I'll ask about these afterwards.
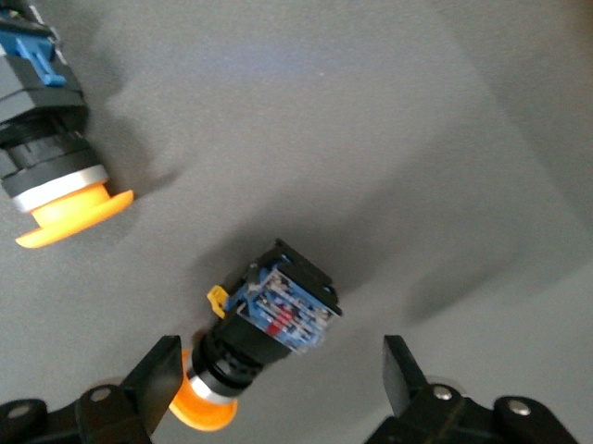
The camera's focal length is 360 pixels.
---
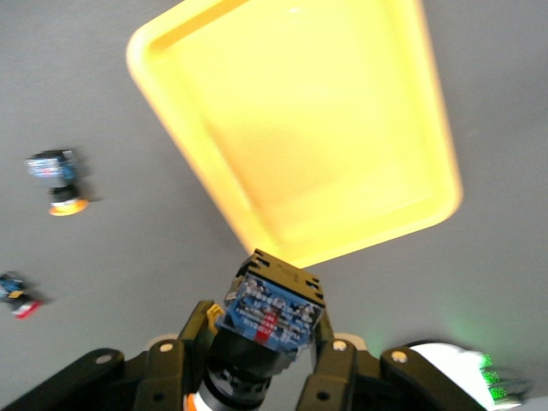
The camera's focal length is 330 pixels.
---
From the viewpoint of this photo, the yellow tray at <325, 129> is 14.9 inches away.
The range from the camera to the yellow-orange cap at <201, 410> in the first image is 5.6 inches.
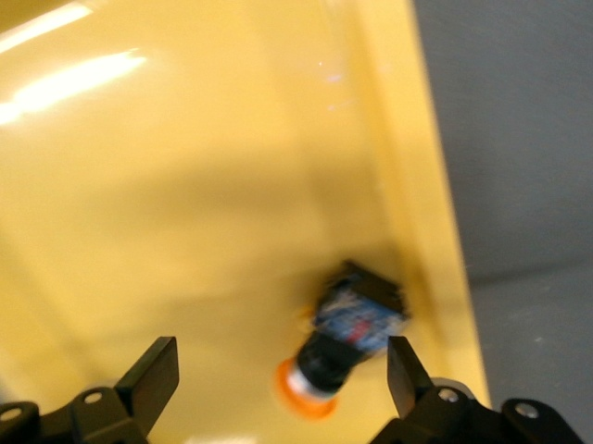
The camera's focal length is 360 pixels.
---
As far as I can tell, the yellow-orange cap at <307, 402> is 7.1 inches from the camera.
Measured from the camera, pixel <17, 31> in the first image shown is 4.2 inches away.
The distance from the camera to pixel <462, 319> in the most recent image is 6.5 inches.
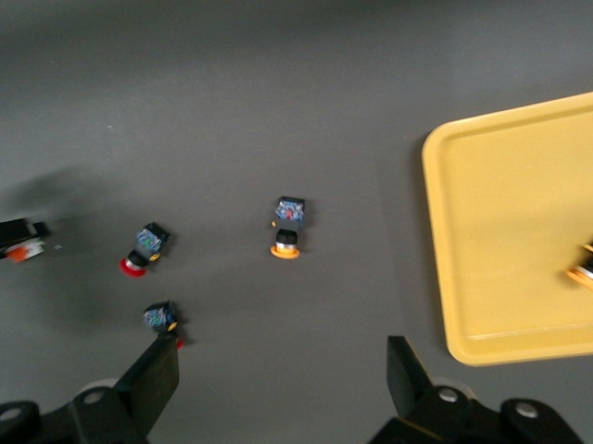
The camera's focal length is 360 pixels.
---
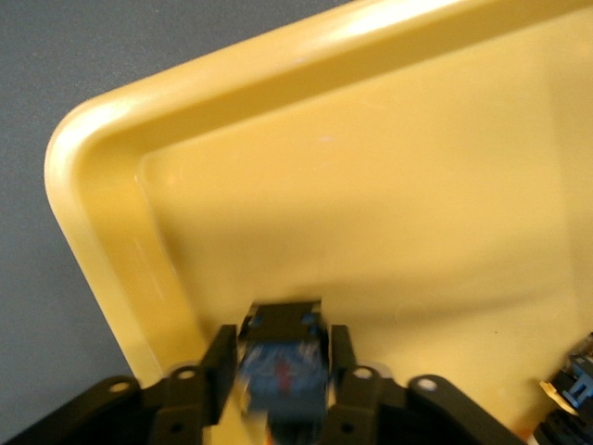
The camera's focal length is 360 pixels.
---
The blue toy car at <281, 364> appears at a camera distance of 5.1 inches.
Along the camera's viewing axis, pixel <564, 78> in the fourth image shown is 16.0 inches out.
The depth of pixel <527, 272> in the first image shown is 6.6 inches.
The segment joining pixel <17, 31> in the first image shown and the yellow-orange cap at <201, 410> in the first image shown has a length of 5.7 inches.
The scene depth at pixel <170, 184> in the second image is 16.9 inches.
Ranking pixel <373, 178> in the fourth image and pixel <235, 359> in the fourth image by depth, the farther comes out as pixel <235, 359> in the fourth image.
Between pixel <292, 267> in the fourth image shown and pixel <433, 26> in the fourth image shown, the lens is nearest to pixel <433, 26> in the fourth image shown.
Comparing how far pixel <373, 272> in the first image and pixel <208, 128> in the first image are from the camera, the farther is pixel <373, 272> in the first image.
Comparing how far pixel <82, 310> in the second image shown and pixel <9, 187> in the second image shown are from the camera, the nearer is pixel <9, 187> in the second image shown.
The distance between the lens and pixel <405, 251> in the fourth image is 19.3 inches.
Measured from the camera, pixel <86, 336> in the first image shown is 6.6 inches away.
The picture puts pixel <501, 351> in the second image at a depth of 22.8 inches.
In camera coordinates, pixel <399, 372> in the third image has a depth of 5.1 inches.
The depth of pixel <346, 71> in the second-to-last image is 17.2 inches.
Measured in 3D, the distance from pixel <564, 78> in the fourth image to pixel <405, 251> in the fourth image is 10.7 inches.
